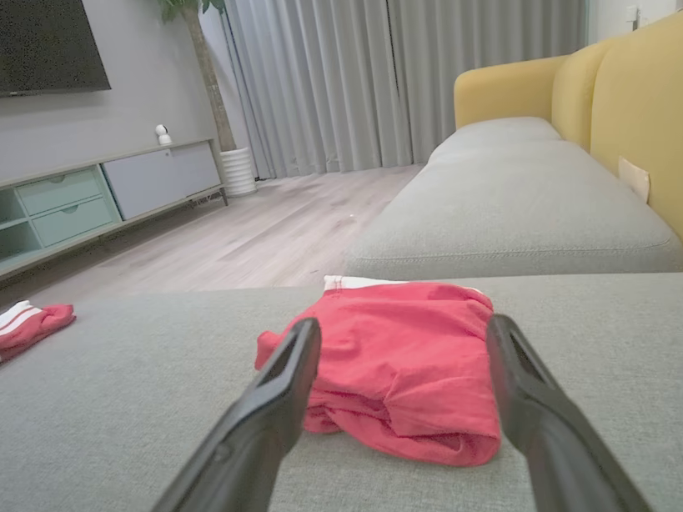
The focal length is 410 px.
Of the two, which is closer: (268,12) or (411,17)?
(411,17)

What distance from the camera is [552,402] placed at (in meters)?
0.071

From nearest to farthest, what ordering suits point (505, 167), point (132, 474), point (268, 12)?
1. point (132, 474)
2. point (505, 167)
3. point (268, 12)

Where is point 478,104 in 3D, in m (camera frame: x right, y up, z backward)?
(0.906, 1.003, -2.722)

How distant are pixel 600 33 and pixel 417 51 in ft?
4.781

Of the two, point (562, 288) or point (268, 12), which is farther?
point (268, 12)

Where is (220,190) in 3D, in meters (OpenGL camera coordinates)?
(-0.934, 0.503, -3.434)

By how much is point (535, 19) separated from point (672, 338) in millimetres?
3702

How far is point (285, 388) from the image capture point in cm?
8.3

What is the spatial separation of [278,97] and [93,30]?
61.98 inches

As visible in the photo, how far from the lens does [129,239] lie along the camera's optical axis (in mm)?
2829

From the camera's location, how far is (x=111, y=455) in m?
0.287

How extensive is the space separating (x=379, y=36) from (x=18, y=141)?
2666mm

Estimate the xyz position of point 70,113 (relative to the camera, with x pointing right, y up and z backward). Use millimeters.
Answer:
(-1590, 832, -2698)

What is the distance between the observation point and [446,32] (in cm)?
343.0

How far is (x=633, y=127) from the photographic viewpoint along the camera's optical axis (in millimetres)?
896

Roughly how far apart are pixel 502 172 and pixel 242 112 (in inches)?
145.95

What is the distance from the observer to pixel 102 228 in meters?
2.395

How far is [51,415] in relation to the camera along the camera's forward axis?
1.154ft

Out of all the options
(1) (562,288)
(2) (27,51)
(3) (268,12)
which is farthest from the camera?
(3) (268,12)

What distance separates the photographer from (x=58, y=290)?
2051 millimetres

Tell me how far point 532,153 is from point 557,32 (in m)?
2.670
